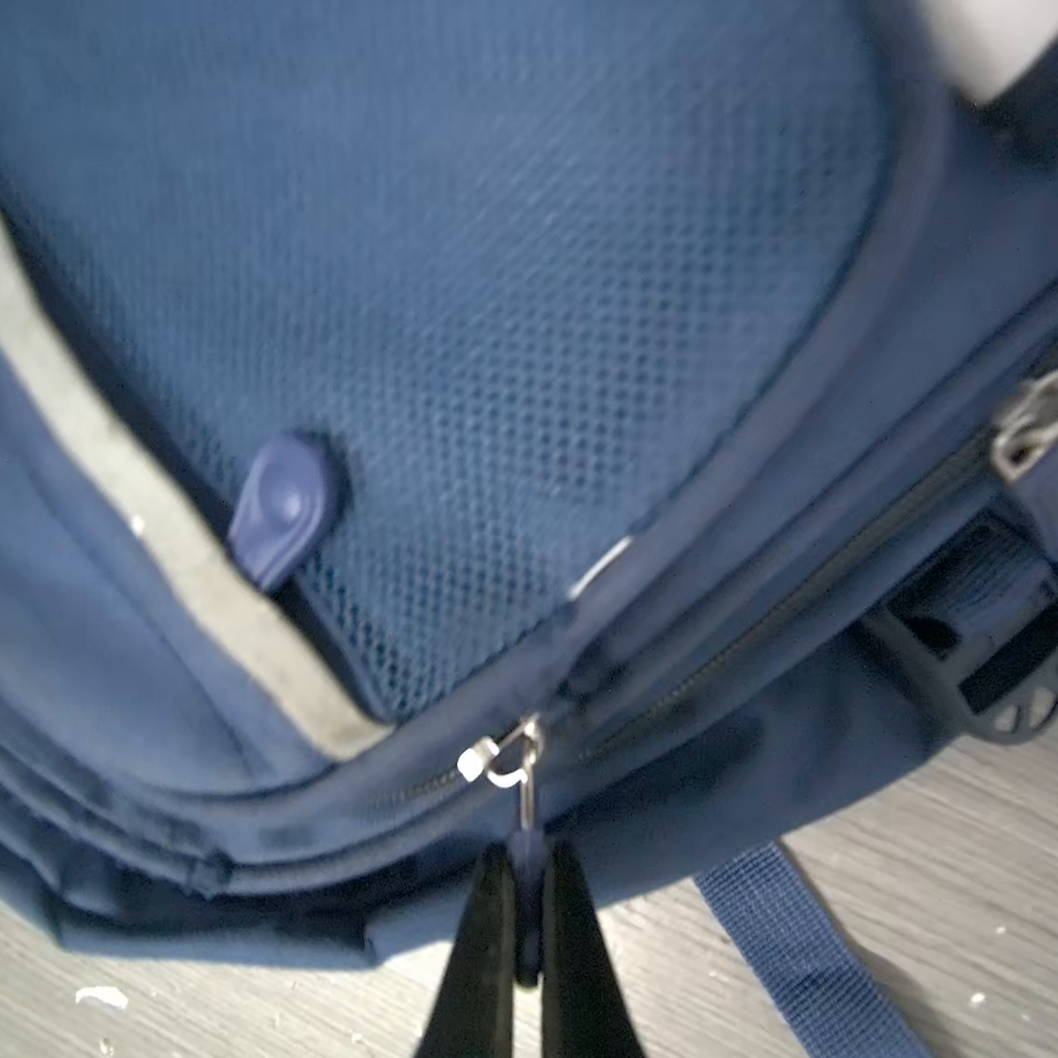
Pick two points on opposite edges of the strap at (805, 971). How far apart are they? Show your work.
Physical span ≈ 2.3 cm
Opposite edges: (771, 997), (845, 943)
Span in pixels = √((845 − 771)² + (997 − 943)²) = 92 px
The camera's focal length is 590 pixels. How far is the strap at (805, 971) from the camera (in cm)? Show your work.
Distance = focal length × physical span / span in pixels = 590 × 2.3 / 92 = 14.8 cm
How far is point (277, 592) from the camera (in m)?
0.077
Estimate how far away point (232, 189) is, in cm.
7.5
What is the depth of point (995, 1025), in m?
0.146
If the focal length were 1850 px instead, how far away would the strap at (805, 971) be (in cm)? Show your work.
Distance = focal length × physical span / span in pixels = 1850 × 2.3 / 92 = 46.2 cm
